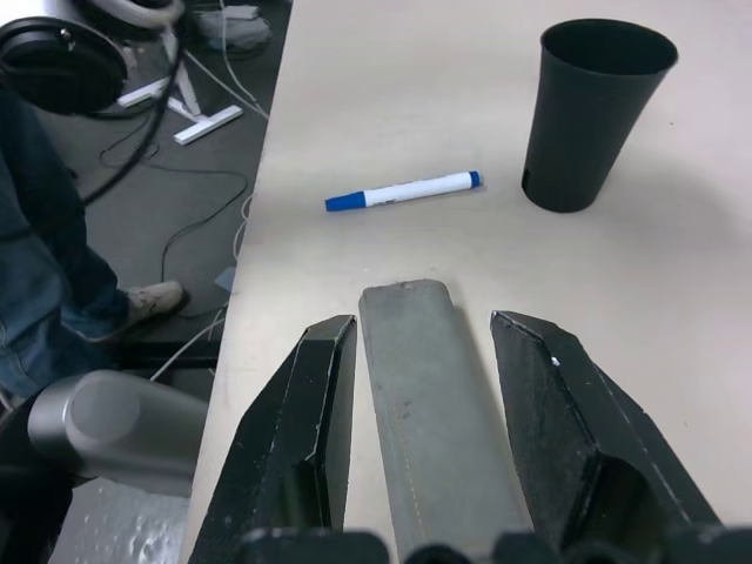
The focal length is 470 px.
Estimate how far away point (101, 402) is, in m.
0.387
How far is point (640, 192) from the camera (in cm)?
34.5
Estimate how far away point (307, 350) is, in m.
0.077
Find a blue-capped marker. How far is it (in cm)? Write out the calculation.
Position in the image: (463, 181)
Opposite edges: (326, 206), (479, 178)
Apparent size = sqrt((479 - 326)^2 + (206 - 178)^2) = 156 px
Real size: about 11.9 cm
Distance = focal length * real size / apparent size = 470 * 11.9 / 156 = 35.9 cm
